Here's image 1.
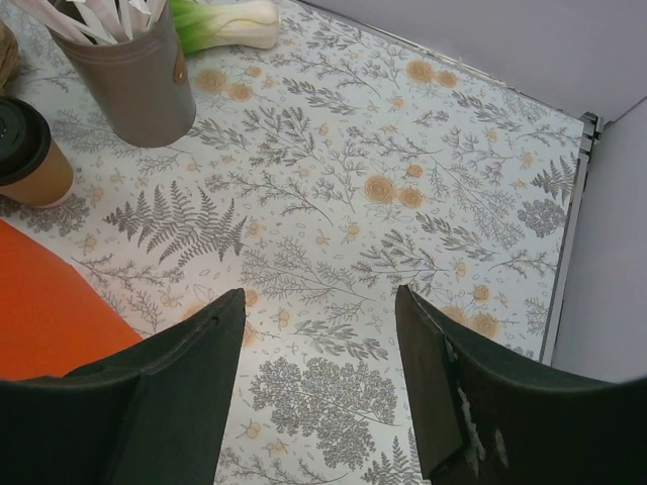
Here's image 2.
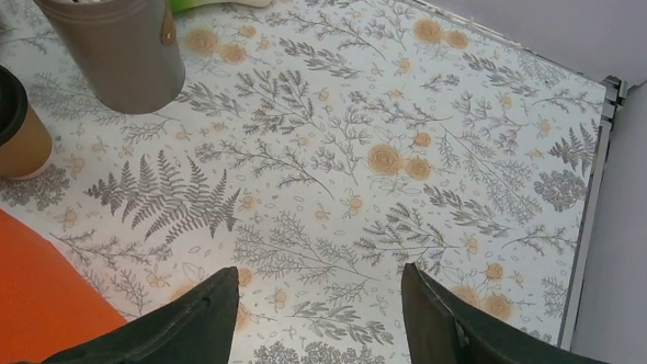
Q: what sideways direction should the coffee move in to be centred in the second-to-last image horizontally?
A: right
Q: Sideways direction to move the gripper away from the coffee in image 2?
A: right
